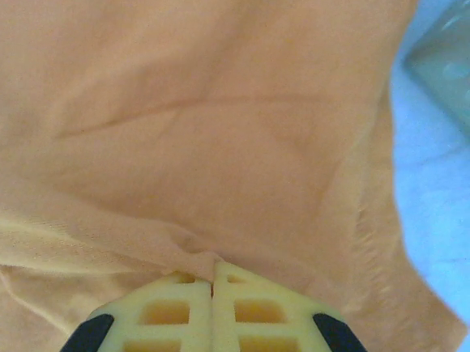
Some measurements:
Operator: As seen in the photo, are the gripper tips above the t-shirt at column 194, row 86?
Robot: no
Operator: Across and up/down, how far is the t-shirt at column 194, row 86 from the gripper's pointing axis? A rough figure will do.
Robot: left 1 centimeter, then up 4 centimeters
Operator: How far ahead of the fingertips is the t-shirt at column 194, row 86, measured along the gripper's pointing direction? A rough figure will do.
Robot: 7 centimeters
